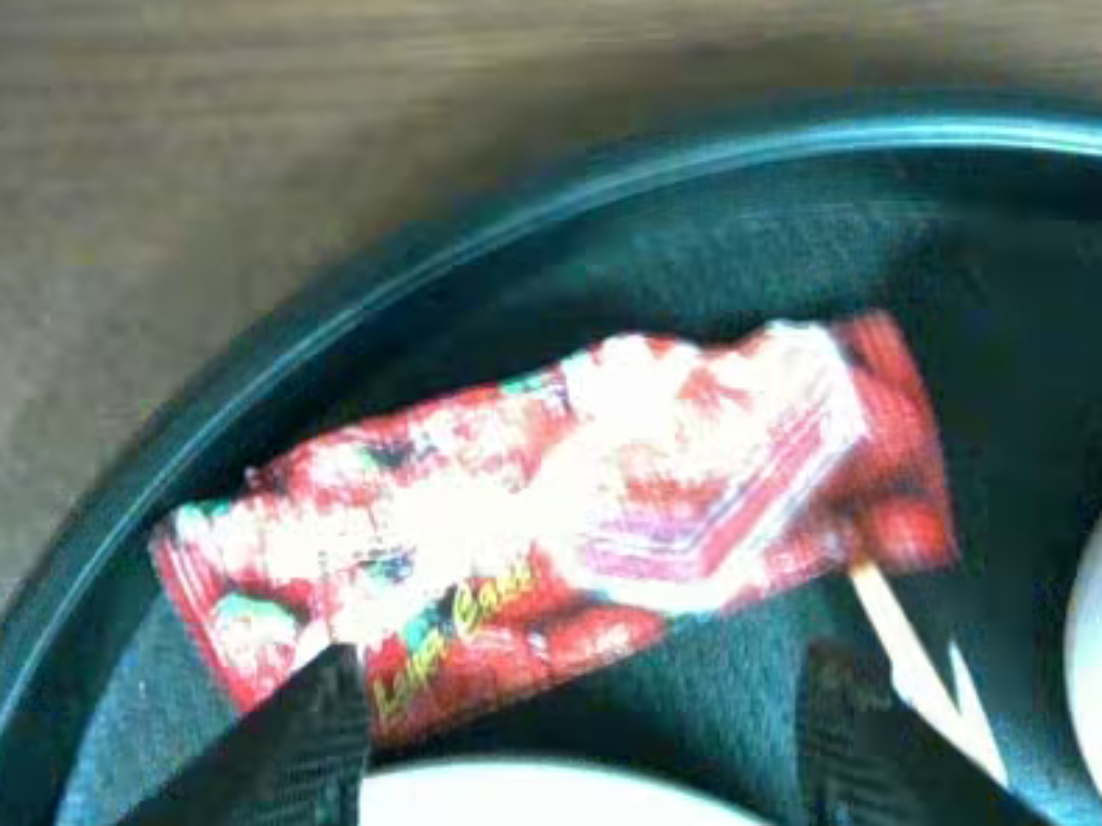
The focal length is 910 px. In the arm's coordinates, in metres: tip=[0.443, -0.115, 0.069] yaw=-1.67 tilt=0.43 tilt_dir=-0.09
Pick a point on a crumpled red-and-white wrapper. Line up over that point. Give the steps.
Crumpled red-and-white wrapper: at (564, 526)
Where the gripper would land: (584, 555)
Error right in the image ≈ -0.003 m
Error up in the image ≈ 0.005 m
Image right, in the arm's axes = (cos(yaw), sin(yaw)) = (cos(-1.67), sin(-1.67)) = (-0.099, -0.995)
Image up, in the arm's axes = (-sin(yaw), cos(yaw)) = (0.995, -0.099)
Move = error right · image right + error up · image up = -0.003 · (-0.099, -0.995) + 0.005 · (0.995, -0.099) = (0.005, 0.002) m
New position = tip + move = (0.443, -0.115) + (0.005, 0.002) = (0.448, -0.113) m
Distance to move = √(0.005² + 0.002²) = 0.005 m
Already lined up (within 0.02 m)? 0.005 < 0.02, so yes
